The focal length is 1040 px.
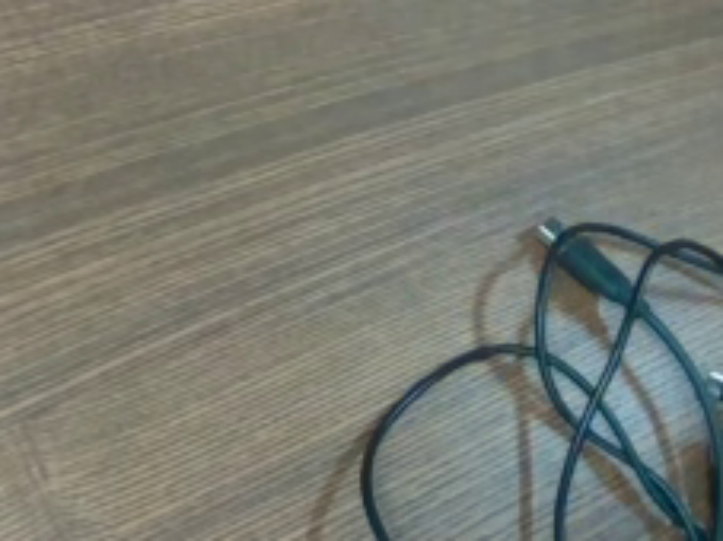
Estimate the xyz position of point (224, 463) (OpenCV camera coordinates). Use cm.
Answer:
(-4.0, 5.7, 30.2)

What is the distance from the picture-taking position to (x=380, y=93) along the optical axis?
378 millimetres

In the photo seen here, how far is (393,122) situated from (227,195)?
0.07 metres

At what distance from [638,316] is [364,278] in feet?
0.35

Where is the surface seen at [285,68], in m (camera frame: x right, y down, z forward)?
(-0.026, -0.069, 0.369)

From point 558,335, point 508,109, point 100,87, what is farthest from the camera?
point 508,109

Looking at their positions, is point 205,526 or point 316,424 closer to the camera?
point 205,526

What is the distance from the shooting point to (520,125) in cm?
39.6

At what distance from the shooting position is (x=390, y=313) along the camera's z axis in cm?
34.3

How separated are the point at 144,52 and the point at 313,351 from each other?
115mm

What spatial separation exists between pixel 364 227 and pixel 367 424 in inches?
2.74

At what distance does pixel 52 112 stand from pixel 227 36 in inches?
2.71

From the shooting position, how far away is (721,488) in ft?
1.16

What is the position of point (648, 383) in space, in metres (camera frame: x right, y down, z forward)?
(0.104, 0.041, 0.368)

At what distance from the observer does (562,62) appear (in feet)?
1.37

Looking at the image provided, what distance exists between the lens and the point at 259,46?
0.37 metres

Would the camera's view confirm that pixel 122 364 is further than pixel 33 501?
Yes

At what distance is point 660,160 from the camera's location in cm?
41.5

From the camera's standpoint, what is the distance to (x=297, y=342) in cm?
32.7

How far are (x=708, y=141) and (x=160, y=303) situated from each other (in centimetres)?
24.3

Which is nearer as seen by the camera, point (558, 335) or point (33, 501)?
point (33, 501)

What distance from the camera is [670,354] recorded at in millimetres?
377

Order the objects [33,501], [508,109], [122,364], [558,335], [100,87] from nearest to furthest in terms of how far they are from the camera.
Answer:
[33,501] → [122,364] → [100,87] → [558,335] → [508,109]
